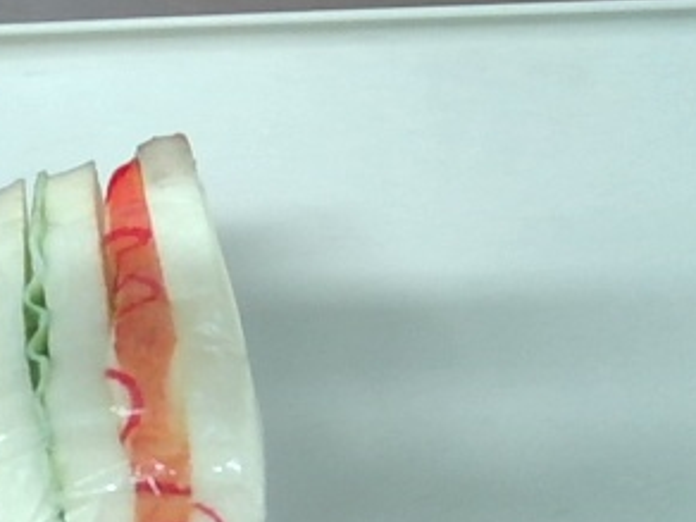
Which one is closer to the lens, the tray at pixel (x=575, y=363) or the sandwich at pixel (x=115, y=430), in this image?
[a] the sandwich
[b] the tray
a
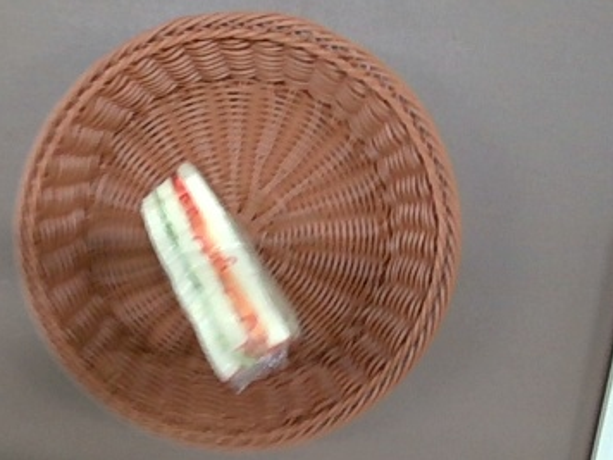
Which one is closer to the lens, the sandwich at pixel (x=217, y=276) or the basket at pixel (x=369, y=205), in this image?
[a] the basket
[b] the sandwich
b
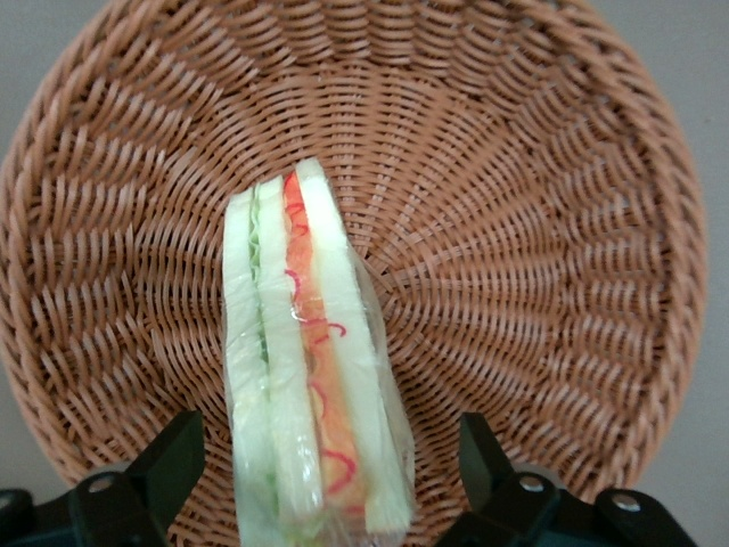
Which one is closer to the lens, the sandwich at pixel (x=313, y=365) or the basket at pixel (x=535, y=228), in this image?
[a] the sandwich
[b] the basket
a
